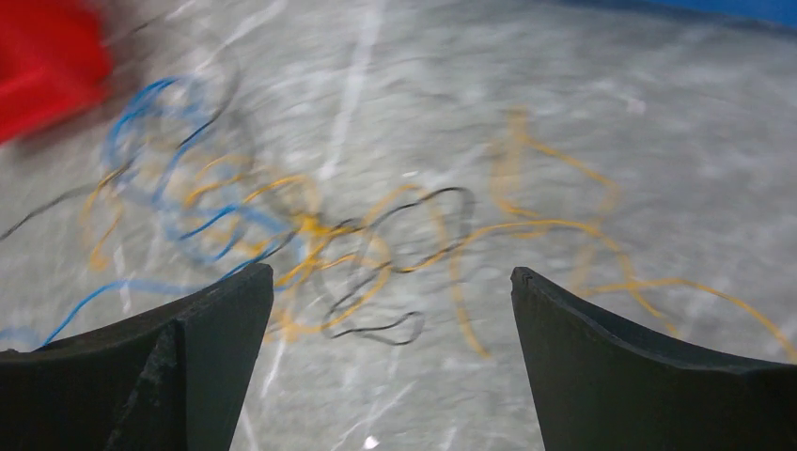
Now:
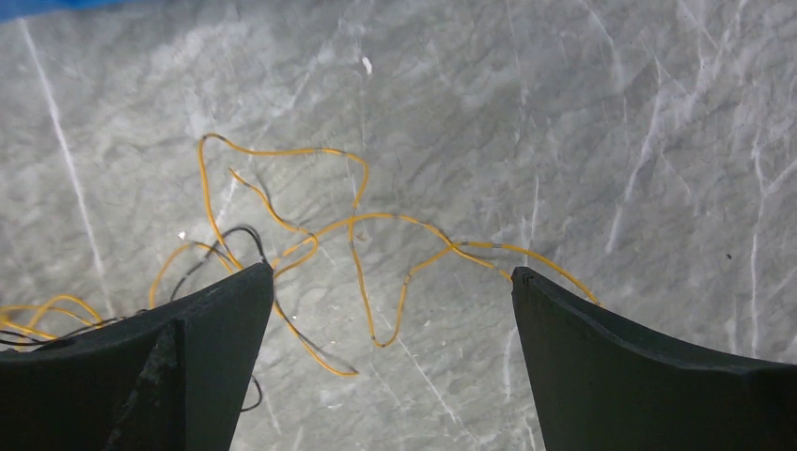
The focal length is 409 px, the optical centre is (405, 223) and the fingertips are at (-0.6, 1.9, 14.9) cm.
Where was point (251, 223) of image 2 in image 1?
[472, 190]
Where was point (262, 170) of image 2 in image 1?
[505, 151]
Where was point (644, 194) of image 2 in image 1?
out of view
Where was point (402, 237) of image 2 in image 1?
[595, 255]
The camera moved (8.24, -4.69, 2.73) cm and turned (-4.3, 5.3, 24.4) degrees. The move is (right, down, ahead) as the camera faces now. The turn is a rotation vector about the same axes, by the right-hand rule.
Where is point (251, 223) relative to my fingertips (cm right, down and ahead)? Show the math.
In image 1: (472, 190)
Lens distortion: small
With the camera's turn undone = (472, 190) rotated by (4.3, -5.3, -24.4) degrees = (409, 143)
Shift in x = 409 - 251 = 158 px
Pixels from centre = 409 - 405 = 4 px
Depth = (focal length * move right - pixels from centre * move ahead) / shift = (409 * 8.24 - 4 * 2.73) / 158 = (3370.16 - 10.92) / 158 = 3359.24 / 158 = 21.3 cm
Right of the camera = (x - centre x) * depth / focal length = (251 - 405) * 21.3 / 409 = -8.0 cm
Down from the camera = (y - centre y) * depth / focal length = (223 - 223) * 21.3 / 409 = 0.0 cm
From the fingertips = (right, down, depth) - fingertips = (-8.0, 0.0, 21.3) - (-0.6, 1.9, 14.9) = (-7.4, -1.9, 6.4) cm
If I closed now, would that point be between the fingertips? no
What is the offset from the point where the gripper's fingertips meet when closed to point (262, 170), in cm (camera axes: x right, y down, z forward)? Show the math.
In image 1: (505, 151)
Lens distortion: small
With the camera's turn undone = (505, 151) rotated by (4.3, -5.3, -24.4) degrees = (423, 94)
Shift in x = 423 - 262 = 161 px
Pixels from centre = 423 - 405 = 18 px
Depth = (focal length * move right - pixels from centre * move ahead) / shift = (409 * 8.24 - 18 * 2.73) / 161 = (3370.16 - 49.14) / 161 = 3321.02 / 161 = 20.6 cm
Right of the camera = (x - centre x) * depth / focal length = (262 - 405) * 20.6 / 409 = -7.2 cm
Down from the camera = (y - centre y) * depth / focal length = (170 - 223) * 20.6 / 409 = -2.7 cm
From the fingertips = (right, down, depth) - fingertips = (-7.2, -2.7, 20.6) - (-0.6, 1.9, 14.9) = (-6.6, -4.6, 5.7) cm
If I closed now, would that point be between the fingertips? no
